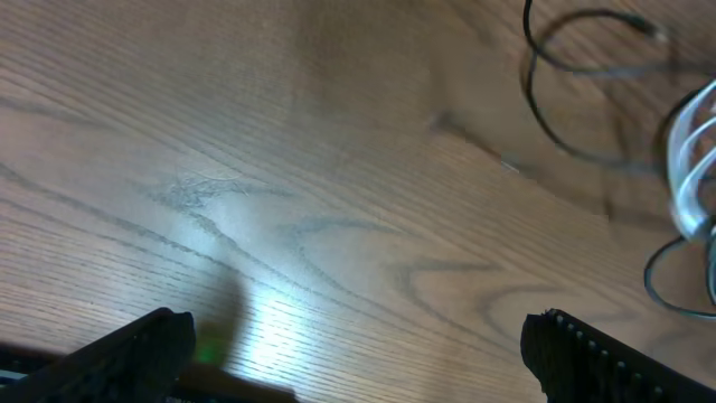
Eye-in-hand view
Measured from the camera, the farther of the spot at 544,186 and the spot at 92,260 is the spot at 544,186.
Taking depth into account, the spot at 356,146 and the tabletop @ 335,168 are 1 inch apart.
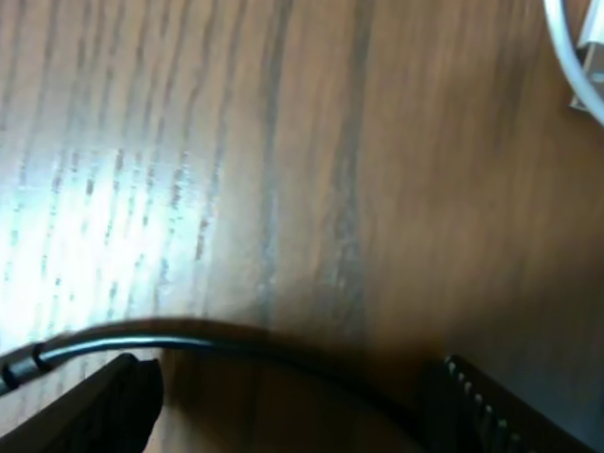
Taking depth into account, the spot at 153,171 and the spot at 455,53 are 3 inches apart.
